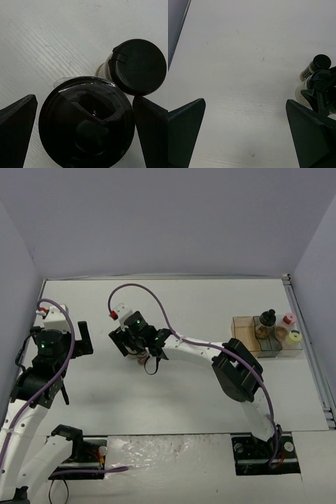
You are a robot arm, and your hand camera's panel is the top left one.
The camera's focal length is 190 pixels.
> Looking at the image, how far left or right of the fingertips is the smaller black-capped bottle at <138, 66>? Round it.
Right 4 centimetres
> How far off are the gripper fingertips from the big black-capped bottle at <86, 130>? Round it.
4 centimetres
